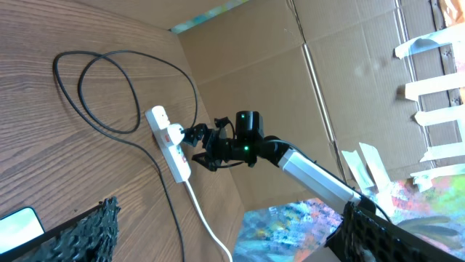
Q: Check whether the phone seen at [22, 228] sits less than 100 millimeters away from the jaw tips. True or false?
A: false
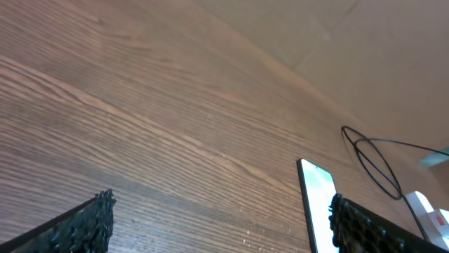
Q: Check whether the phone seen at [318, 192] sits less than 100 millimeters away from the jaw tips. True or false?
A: false
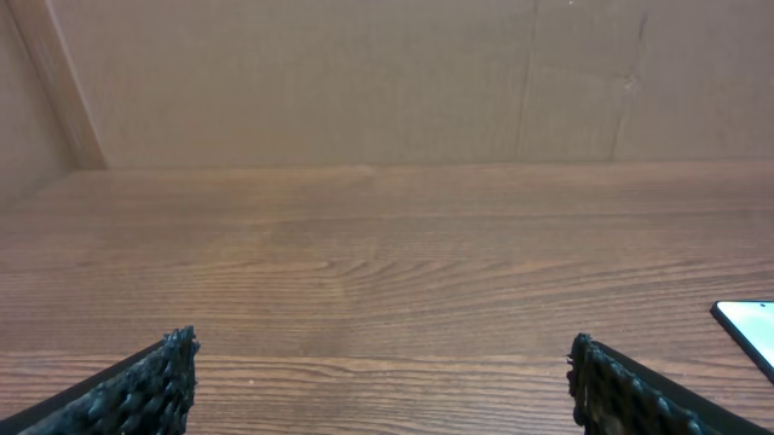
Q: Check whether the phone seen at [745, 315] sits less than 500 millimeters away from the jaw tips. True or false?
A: true
